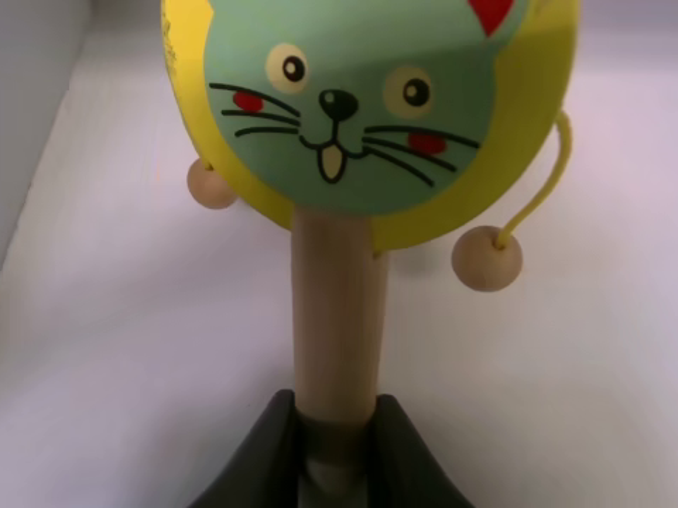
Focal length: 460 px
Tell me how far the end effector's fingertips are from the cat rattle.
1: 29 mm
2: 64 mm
2
